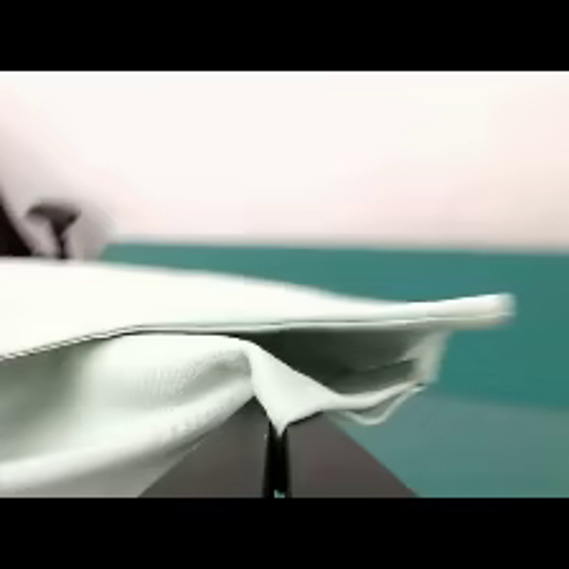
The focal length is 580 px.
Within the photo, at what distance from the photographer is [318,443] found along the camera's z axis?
125 mm

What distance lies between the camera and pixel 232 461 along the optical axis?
0.117m

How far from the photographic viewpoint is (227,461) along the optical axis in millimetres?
117

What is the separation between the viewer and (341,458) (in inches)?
4.62

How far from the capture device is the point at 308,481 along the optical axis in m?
0.109

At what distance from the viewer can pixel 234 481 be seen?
0.358ft

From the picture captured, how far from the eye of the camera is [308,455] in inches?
4.72

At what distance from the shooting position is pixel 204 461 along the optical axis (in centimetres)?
11.7

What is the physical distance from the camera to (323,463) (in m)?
0.115
